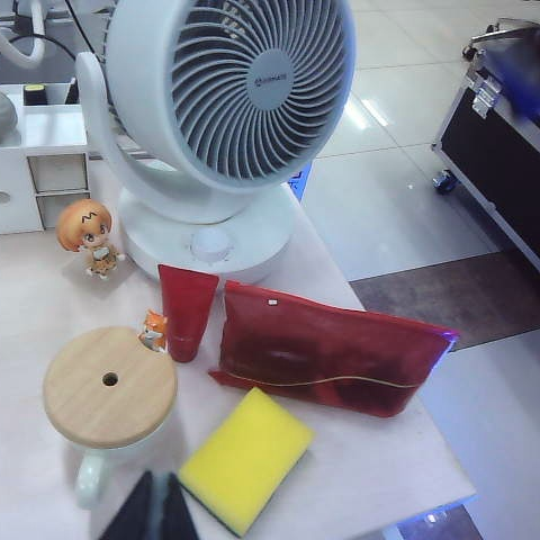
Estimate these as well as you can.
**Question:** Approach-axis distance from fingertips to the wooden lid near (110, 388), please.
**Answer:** Around 24.0cm to go.

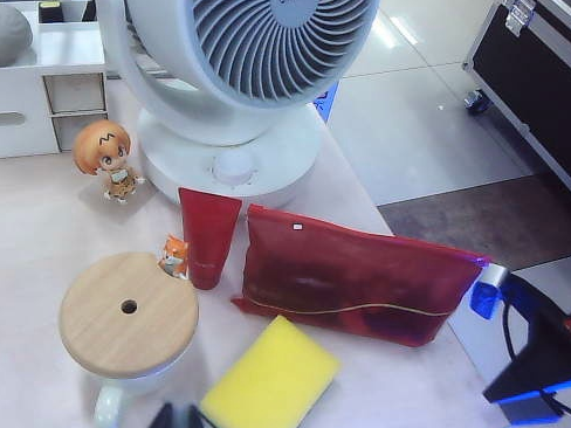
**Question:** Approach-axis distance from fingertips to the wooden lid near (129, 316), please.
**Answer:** Around 24.1cm to go.

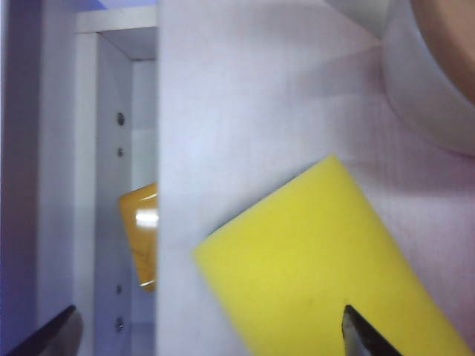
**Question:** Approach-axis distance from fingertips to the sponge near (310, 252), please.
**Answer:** Around 3.0cm to go.

